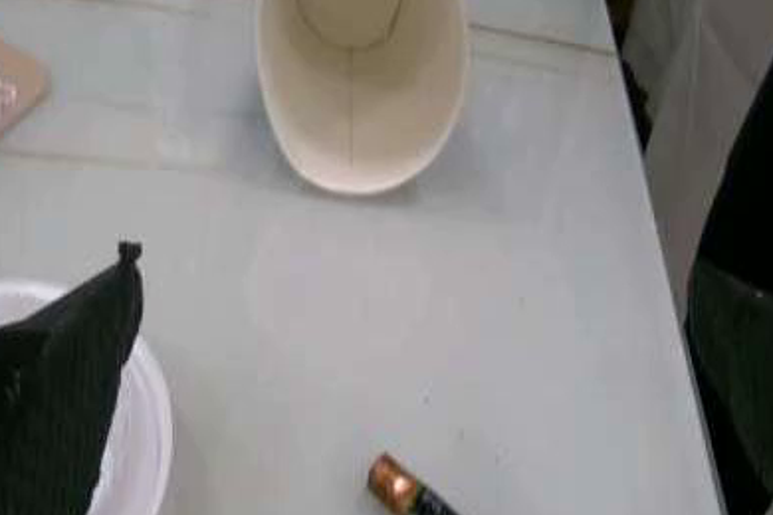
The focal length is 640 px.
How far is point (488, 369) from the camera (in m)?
0.24
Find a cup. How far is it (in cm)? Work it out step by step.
Pixel: (341, 88)
Opposite edges: (256, 46), (466, 46)
Apparent span = 466 - 256 = 210 px
Real span ≈ 8.7 cm
Distance from the camera = focal length * real span / apparent span = 640 * 8.7 / 210 = 26.5 cm
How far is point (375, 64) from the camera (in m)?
0.28
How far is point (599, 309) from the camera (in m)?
0.27
